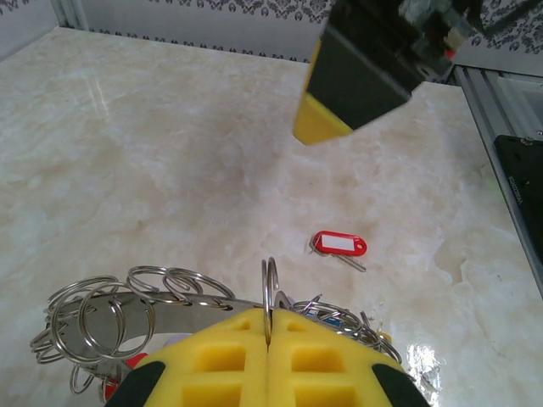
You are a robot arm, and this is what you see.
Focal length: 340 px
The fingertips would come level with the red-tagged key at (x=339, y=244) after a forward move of 0.188m.
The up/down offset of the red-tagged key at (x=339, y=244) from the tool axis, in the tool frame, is 0.092m down.
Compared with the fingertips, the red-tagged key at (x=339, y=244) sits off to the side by 0.065m to the right.
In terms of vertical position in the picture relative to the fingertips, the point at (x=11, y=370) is further down.
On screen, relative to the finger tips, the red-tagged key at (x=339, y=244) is higher.
